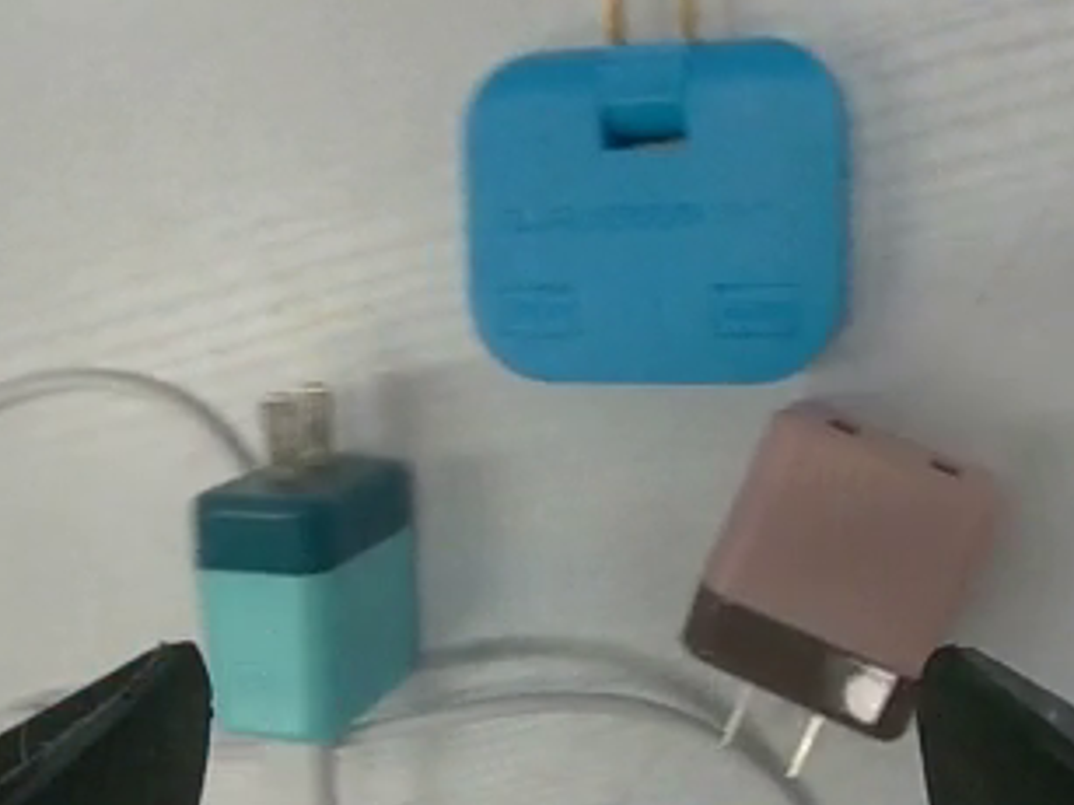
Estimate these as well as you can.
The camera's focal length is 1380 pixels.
If you tore the picture into two strips with a vertical tear separating the teal charger from the blue plug near (659,211), which strip would the teal charger be on, the right or left strip? Return JSON.
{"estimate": "left"}
If the right half of the photo were blacked out, could you still see the teal charger? Return JSON.
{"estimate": "yes"}
Rejecting the object shown lower in the frame, which of the blue plug near (659,211) or the teal charger would be chosen? Return JSON.
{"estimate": "the blue plug"}
Hit the pink-brown plug near (848,565) sideways toward the nearest side edge of the frame. Which way is that, right or left? Return JSON.
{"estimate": "right"}
Does nudging the blue plug near (659,211) toward the left edge of the picture mean closing in on the pink-brown plug near (848,565) sideways? Return JSON.
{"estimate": "no"}
If the picture loses rows of pixels from its top, does the teal charger outlast the blue plug near (659,211)? Return JSON.
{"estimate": "yes"}
